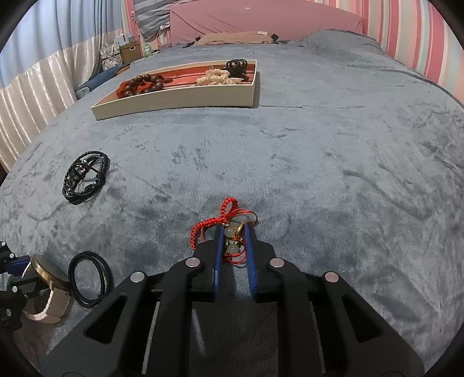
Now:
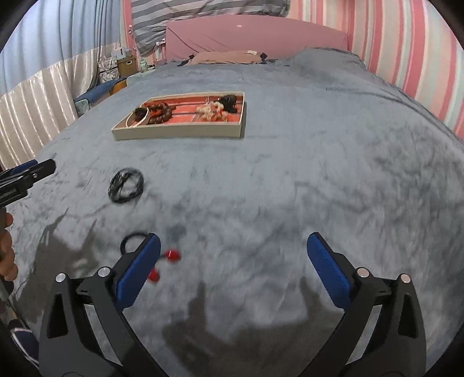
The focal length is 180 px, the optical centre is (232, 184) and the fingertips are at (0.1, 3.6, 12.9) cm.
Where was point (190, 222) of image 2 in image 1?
[166, 240]
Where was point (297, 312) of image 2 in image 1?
out of view
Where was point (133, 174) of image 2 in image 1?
[98, 159]
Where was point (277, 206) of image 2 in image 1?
[320, 213]
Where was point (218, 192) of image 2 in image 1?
[217, 185]
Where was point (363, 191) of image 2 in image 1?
[423, 186]
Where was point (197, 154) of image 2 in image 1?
[190, 126]
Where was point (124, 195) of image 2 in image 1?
[81, 190]
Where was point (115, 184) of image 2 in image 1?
[72, 174]
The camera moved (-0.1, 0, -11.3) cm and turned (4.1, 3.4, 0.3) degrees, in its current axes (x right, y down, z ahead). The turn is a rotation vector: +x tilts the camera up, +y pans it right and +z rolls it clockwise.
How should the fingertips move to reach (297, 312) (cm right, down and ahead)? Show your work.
In image 1: out of view, so can't triangulate
Estimated depth ≈ 14.2 cm
Right of the camera ≈ 6.7 cm
Down from the camera ≈ 13.1 cm
From the fingertips = (right, down, depth) − fingertips = (6.7, 13.1, 14.2) − (0.1, 3.6, 12.9) = (6.6, 9.5, 1.3) cm
Would closing now pinch that exact spot? no
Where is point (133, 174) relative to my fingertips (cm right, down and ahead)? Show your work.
In image 1: (98, 159)
Lens distortion: too large to triangulate
Estimated depth ≈ 27.5 cm
Right of the camera ≈ -16.9 cm
Down from the camera ≈ -1.8 cm
From the fingertips = (right, down, depth) − fingertips = (-16.9, -1.8, 27.5) − (0.1, 3.6, 12.9) = (-17.0, -5.4, 14.6) cm
Would closing now pinch that exact spot? no
